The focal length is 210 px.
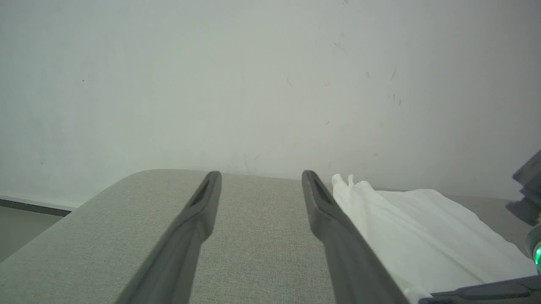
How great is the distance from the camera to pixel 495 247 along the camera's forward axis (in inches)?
11.84

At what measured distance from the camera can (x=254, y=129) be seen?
0.61m

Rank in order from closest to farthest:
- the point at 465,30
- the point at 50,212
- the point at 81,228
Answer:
the point at 81,228 → the point at 465,30 → the point at 50,212

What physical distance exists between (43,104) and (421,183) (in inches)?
49.61

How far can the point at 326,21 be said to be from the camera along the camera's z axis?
19.28 inches

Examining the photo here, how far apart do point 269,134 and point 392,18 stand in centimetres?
41.8

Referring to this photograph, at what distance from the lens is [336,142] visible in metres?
0.60

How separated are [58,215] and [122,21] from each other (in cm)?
85.8

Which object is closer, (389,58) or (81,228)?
(81,228)

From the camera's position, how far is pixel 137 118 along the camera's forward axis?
64.5cm

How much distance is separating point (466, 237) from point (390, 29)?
457 mm

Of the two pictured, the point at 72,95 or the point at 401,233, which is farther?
the point at 72,95

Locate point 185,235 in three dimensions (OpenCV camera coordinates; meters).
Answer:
(-0.028, 0.030, 0.068)

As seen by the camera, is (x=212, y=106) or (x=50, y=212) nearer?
(x=212, y=106)

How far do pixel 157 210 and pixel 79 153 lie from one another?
615 millimetres

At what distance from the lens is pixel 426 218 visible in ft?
1.20

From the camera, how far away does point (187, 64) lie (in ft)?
1.85

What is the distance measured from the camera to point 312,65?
1.737 ft

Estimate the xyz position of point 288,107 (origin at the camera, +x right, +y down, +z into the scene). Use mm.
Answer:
(52, -108, 579)

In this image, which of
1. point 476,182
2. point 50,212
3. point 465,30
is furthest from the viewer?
point 50,212

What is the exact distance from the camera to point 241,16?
50.4 cm

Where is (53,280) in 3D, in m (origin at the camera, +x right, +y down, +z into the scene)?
(-0.257, 0.160, 0.226)

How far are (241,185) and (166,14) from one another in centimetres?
47.9
